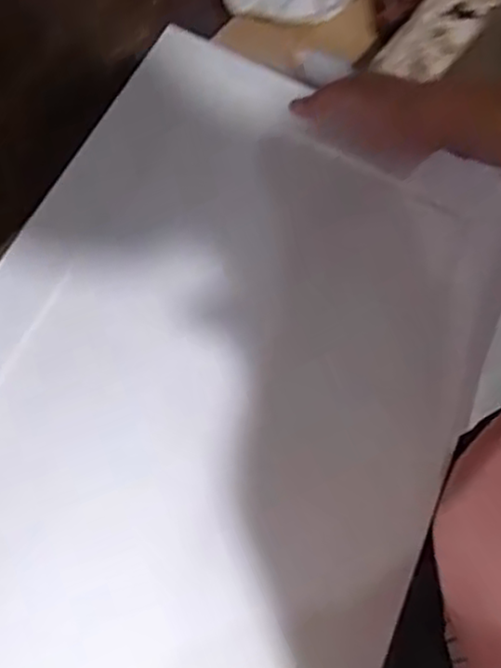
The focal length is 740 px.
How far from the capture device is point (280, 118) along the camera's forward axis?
68.4 centimetres

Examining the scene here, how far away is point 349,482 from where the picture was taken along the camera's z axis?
58.9 centimetres

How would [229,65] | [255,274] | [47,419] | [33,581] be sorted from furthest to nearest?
[229,65], [255,274], [47,419], [33,581]

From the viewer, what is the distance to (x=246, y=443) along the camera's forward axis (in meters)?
0.601

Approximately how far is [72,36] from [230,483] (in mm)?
665

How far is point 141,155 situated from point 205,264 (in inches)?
4.52

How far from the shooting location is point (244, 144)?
25.99 inches

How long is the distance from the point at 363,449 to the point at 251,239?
0.199 m

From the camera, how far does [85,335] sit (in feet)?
1.922

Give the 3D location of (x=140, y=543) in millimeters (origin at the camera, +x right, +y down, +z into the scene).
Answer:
(-82, 157, 547)

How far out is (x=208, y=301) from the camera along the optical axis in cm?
62.3

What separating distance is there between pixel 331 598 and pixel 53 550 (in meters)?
0.204

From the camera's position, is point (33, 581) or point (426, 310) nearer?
point (33, 581)

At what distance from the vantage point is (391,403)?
2.061ft

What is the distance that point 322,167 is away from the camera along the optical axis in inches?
25.87

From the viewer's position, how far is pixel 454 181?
2.170 ft

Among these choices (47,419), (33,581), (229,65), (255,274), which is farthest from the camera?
(229,65)

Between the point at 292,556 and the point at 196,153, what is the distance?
0.351 m

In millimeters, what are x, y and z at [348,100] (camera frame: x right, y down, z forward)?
(86, -208, 667)

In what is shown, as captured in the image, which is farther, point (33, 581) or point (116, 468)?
point (116, 468)

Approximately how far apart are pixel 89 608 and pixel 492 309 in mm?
407

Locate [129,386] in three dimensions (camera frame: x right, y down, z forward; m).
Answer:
(-0.098, 0.043, 0.592)

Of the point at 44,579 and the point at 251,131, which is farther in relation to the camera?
the point at 251,131
